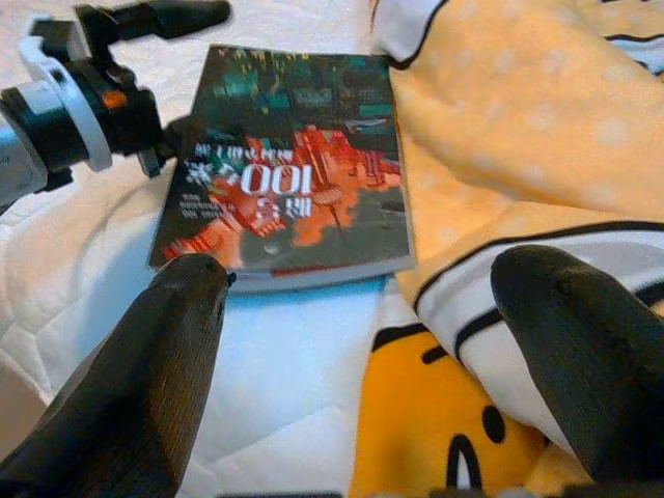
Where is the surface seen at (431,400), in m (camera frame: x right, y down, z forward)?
(0.040, 0.063, 0.168)

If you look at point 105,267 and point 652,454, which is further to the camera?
point 105,267

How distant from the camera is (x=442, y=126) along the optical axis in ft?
0.756

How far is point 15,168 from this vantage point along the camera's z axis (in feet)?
0.673

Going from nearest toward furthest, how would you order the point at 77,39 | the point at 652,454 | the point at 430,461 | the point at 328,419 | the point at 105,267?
the point at 652,454
the point at 430,461
the point at 328,419
the point at 77,39
the point at 105,267

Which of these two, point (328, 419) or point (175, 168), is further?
point (175, 168)

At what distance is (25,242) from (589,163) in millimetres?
400

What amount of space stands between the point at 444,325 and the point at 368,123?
0.168m

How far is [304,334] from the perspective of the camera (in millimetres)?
226

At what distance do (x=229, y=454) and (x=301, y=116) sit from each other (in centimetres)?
21.0

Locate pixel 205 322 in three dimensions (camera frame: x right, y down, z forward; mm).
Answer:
(-25, 16, 85)

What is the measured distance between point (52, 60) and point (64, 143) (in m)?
0.045

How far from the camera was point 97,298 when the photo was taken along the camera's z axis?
0.293m

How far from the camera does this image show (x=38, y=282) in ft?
1.059

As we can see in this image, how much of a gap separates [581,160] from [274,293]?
0.553ft

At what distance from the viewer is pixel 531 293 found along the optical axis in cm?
8.5

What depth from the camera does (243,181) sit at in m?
0.253

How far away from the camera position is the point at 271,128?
27.7 centimetres

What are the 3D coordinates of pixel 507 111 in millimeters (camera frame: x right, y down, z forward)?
(81, -61, 190)

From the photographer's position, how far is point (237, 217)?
24.0cm

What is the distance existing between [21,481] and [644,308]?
0.302ft

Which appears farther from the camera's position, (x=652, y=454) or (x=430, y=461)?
(x=430, y=461)

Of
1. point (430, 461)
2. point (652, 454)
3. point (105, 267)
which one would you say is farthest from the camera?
point (105, 267)
